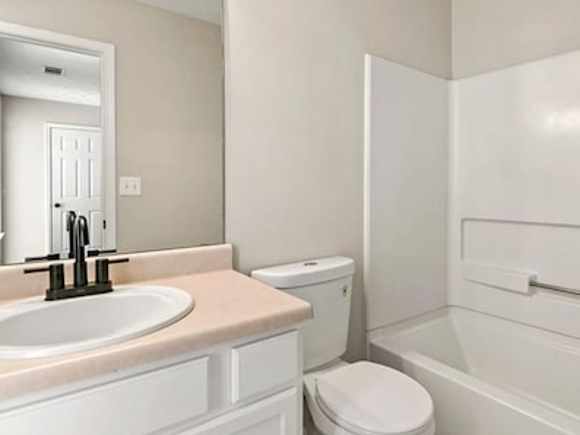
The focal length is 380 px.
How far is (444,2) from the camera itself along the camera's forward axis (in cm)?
214

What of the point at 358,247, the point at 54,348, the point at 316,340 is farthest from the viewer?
the point at 358,247

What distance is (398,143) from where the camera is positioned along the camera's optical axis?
6.46ft

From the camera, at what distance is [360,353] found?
1.93m

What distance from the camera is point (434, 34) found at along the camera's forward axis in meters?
2.10

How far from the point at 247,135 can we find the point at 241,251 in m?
0.47

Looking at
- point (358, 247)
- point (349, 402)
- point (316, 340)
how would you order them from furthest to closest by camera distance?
point (358, 247)
point (316, 340)
point (349, 402)

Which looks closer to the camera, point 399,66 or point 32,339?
point 32,339

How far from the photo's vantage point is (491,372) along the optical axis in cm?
200

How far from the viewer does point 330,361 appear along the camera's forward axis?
1.65 m

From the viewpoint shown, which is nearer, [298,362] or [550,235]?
[298,362]

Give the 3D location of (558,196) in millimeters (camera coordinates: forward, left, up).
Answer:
(1698, -1336, 103)

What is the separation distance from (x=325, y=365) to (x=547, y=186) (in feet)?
4.54

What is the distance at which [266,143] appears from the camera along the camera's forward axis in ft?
5.26

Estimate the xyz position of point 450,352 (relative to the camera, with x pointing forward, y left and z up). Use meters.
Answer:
(2.12, -0.93, -0.77)

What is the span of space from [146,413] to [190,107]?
1.01 metres

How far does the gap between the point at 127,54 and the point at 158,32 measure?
14 cm

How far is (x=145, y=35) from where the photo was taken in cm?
141

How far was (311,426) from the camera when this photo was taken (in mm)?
1642

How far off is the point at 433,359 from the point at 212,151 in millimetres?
1432

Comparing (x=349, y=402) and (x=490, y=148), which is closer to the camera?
(x=349, y=402)

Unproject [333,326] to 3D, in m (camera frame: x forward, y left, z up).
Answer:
(1.63, -0.20, -0.45)

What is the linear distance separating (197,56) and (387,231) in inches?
47.2
